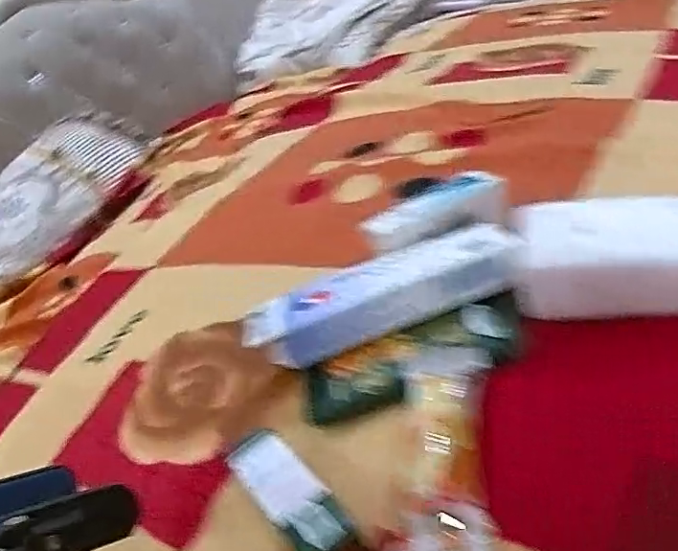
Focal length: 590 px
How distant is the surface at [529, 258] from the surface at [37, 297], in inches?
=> 33.6
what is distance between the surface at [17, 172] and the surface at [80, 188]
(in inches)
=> 6.6
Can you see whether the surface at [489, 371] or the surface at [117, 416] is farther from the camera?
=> surface at [117, 416]
